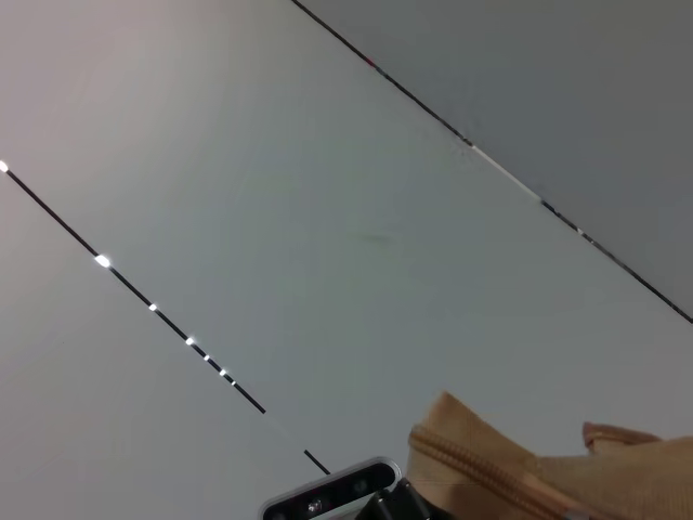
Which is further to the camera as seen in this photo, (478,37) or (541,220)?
(541,220)

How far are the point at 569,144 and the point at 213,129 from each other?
42.8cm

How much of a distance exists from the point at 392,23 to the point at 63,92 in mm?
420

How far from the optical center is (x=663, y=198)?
71.1cm

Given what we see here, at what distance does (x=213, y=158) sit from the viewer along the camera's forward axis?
0.822 metres

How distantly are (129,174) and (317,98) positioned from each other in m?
0.254

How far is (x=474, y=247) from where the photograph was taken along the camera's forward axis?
2.661 feet

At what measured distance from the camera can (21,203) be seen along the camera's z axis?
80.4 cm

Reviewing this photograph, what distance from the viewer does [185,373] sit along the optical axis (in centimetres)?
77.5

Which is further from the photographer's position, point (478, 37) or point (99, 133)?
point (99, 133)

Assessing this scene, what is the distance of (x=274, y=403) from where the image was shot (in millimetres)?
771

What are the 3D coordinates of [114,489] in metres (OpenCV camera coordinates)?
(-0.272, 0.258, 0.751)

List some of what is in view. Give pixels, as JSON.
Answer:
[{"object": "bag", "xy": [520, 466]}]

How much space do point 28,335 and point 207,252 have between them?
0.226 m

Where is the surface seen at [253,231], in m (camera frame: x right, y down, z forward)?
(-0.123, -0.037, 0.807)

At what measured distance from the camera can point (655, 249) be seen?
2.534 feet

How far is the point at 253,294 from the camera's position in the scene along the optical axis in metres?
0.793
